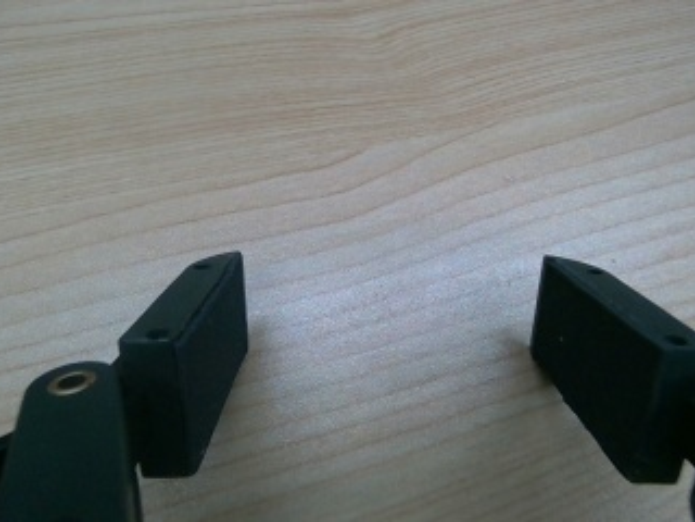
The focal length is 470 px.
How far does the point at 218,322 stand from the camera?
77mm

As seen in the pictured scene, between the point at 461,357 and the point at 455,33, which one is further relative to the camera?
the point at 455,33

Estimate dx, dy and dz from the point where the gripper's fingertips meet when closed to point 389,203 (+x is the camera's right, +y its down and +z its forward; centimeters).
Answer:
(0.2, -2.3, 1.5)

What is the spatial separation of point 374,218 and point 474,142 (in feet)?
0.134

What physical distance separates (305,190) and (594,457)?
93mm

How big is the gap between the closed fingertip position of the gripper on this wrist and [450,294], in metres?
0.016

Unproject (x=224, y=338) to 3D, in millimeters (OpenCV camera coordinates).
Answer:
(-21, 13, 80)

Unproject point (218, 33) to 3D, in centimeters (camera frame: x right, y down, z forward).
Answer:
(-4.5, -7.8, 16.2)

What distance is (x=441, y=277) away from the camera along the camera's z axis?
11.8 cm

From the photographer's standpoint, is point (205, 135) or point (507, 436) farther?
point (205, 135)

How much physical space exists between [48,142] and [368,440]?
12.3 cm

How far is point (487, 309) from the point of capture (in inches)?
4.47

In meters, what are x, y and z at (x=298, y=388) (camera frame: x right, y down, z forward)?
(-0.011, 0.028, 0.104)

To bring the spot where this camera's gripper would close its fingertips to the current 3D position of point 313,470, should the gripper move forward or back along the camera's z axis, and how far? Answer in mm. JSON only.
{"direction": "back", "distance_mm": 18}

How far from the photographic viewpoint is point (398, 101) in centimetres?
14.7

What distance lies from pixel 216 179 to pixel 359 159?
41 mm

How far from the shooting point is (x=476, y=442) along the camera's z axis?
0.099 metres

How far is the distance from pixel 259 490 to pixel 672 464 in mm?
71

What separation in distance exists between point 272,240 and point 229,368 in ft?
0.153

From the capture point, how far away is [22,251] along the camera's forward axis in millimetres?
119

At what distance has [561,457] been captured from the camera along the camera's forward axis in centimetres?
9.7

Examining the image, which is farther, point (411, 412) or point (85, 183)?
point (85, 183)

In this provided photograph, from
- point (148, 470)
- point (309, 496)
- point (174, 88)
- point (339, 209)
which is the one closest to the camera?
point (148, 470)

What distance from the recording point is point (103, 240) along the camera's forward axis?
0.121 m

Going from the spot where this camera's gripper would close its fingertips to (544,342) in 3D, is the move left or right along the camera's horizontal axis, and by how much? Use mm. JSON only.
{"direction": "right", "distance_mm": 32}

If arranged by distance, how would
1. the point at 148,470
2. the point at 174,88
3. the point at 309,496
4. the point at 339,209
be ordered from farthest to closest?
the point at 174,88, the point at 339,209, the point at 309,496, the point at 148,470

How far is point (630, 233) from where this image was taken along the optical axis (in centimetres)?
12.4
